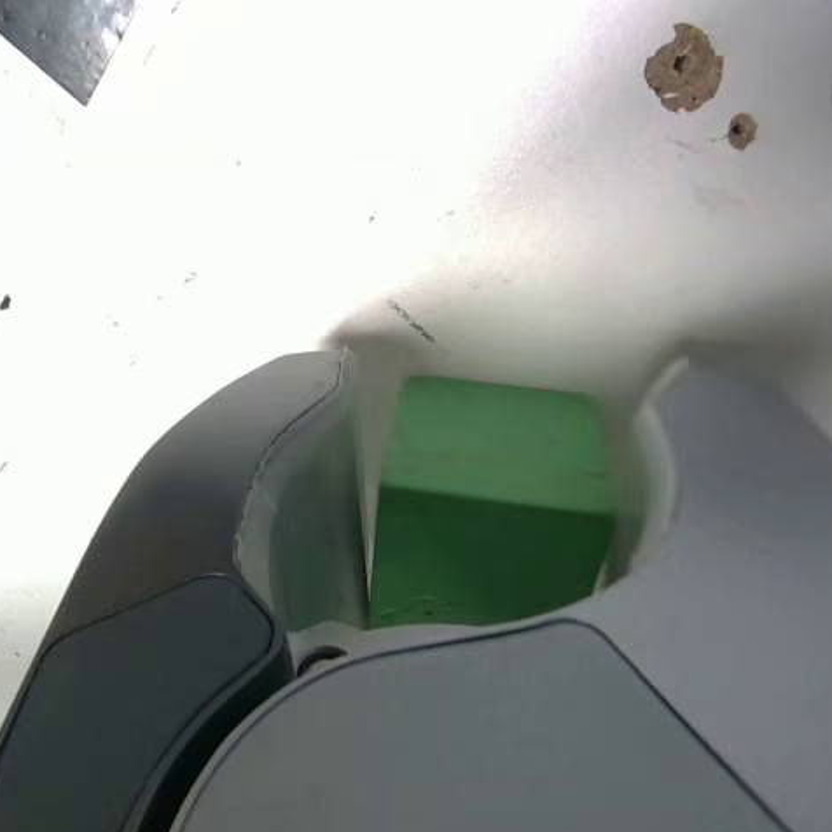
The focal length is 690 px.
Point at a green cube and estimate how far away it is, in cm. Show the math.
Pixel: (495, 514)
Edges: (380, 500), (613, 518)
Size in the image = √((613 − 380)² + (518 − 500)²) = 234 px
True size ≈ 4.0 cm
Depth = focal length × true size / size in the image = 690 × 4.0 / 234 = 11.8 cm
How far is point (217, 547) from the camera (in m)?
0.078
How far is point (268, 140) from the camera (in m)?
0.129
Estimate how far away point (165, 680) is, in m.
0.065
